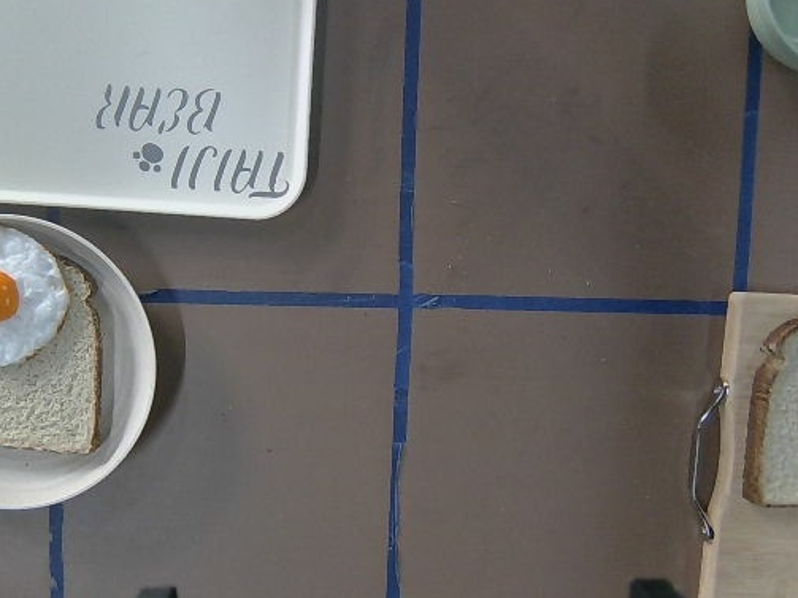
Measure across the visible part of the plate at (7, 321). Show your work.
Real span ≈ 19.9 cm
Opposite edges: (7, 216), (7, 508)
Span in pixels = 508 - 216 = 292 px
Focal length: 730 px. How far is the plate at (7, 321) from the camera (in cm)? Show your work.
Depth = focal length * real span / span in pixels = 730 * 19.9 / 292 = 49.7 cm
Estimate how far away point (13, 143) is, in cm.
49.9
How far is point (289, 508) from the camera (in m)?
0.53
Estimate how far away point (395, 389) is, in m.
0.52
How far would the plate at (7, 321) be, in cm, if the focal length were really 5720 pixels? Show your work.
Depth = focal length * real span / span in pixels = 5720 * 19.9 / 292 = 389.8 cm
